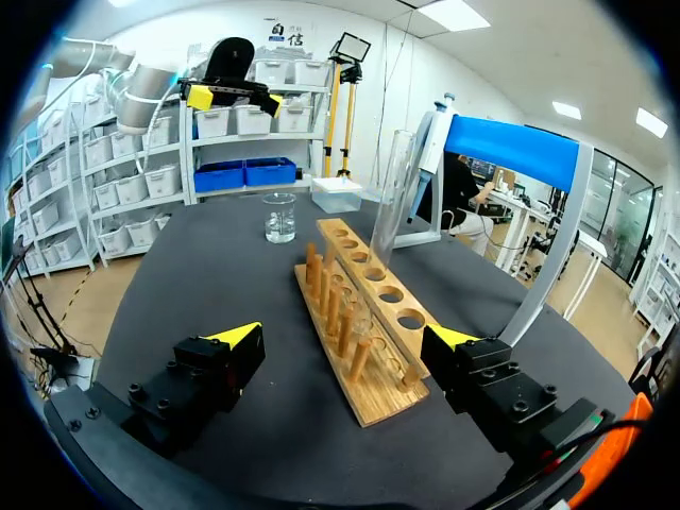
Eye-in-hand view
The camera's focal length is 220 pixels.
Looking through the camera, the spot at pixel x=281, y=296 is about 28.8cm away.
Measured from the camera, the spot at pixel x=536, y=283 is 17.8cm away.
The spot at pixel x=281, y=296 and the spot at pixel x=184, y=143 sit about 171.6cm from each other.
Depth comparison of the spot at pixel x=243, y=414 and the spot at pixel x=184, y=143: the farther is the spot at pixel x=184, y=143.
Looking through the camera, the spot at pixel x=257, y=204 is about 60.3cm away.
